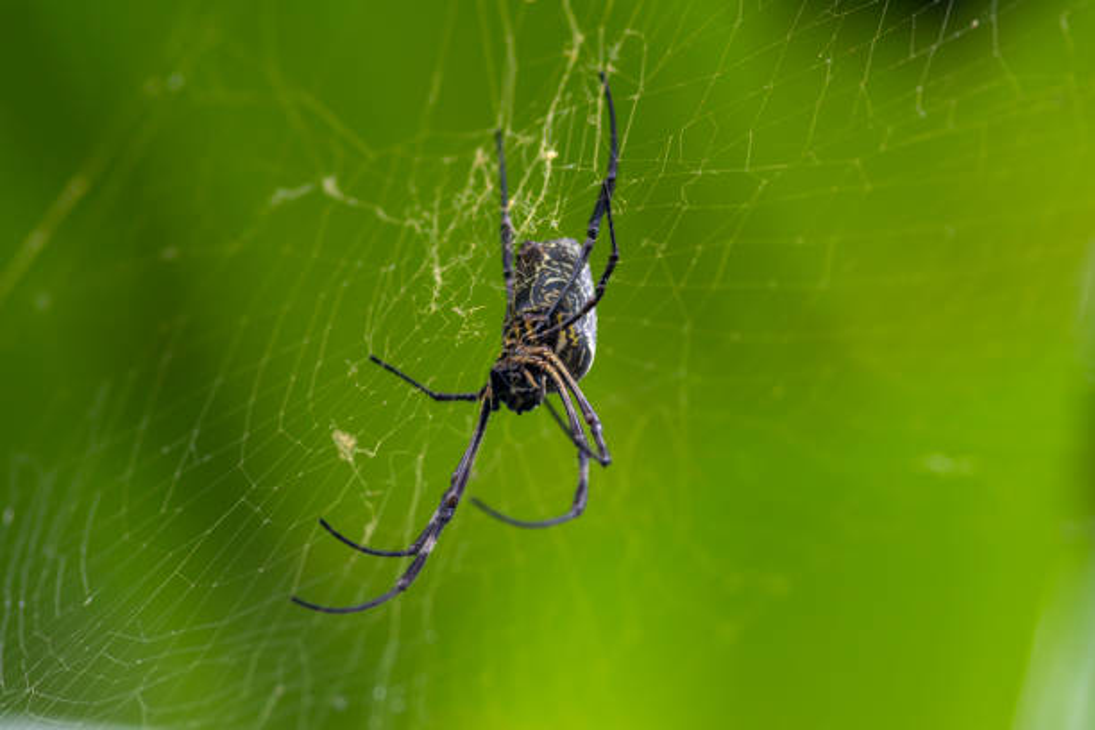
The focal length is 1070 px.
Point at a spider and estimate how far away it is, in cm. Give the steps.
Position in the image: (525, 362)
Edge pixels: (380, 603), (611, 93)
Size in the image = sqrt((611 - 380)**2 + (603 - 93)**2) = 560 px
True size ~ 10.0 cm
Distance from the camera = focal length * true size / size in the image = 1070 * 10.0 / 560 = 19.1 cm
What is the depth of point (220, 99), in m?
0.12
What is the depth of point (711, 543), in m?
0.19
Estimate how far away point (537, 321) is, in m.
0.19
